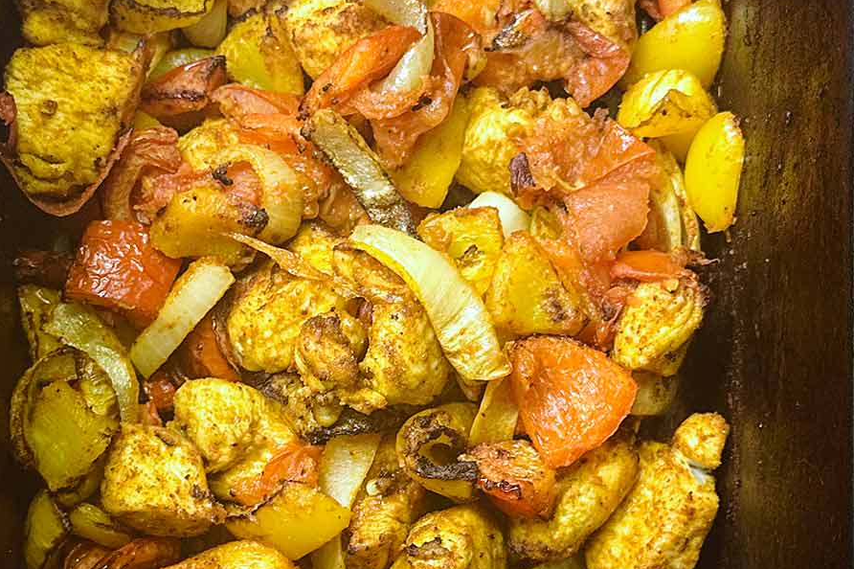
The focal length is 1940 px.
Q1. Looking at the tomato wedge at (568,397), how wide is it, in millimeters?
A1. To fit around the tomato wedge at (568,397), the fingers should spread 29 millimeters.

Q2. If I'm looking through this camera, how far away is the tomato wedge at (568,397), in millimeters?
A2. In this image, the depth of the tomato wedge at (568,397) is roughly 451 millimeters.

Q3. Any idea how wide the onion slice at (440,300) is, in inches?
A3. The estimated width of the onion slice at (440,300) is 0.4 inches.

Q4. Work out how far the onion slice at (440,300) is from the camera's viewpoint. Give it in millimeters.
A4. The estimated depth of the onion slice at (440,300) from the camera is 448 millimeters.

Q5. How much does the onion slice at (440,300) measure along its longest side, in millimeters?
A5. At full length, the onion slice at (440,300) measures close to 45 millimeters.

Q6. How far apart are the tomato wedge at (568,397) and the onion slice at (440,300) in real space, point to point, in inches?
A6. Between the tomato wedge at (568,397) and the onion slice at (440,300), the distance is 1.5 inches.

